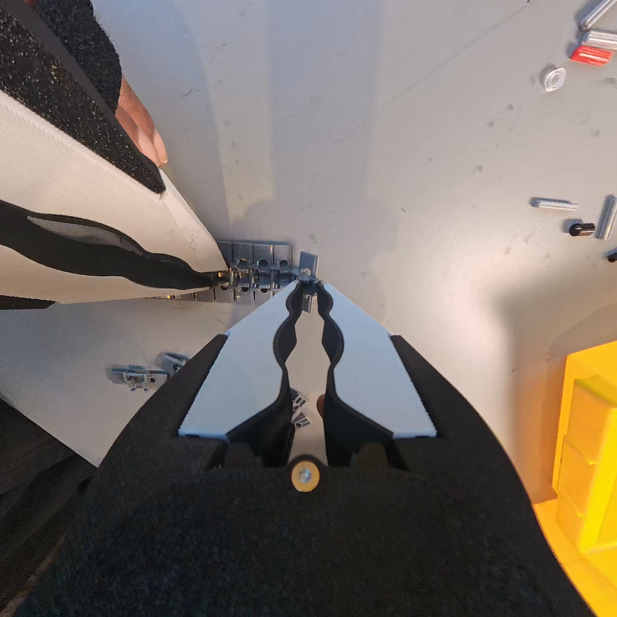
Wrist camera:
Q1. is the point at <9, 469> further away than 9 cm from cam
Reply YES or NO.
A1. YES

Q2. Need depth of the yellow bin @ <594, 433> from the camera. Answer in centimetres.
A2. 17.2 cm

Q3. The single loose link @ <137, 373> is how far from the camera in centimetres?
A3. 17.8 cm

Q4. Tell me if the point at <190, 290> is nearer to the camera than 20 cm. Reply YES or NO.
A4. YES

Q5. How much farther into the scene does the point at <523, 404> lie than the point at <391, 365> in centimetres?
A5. 14.0 cm

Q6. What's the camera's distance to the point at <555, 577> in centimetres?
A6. 4.3 cm

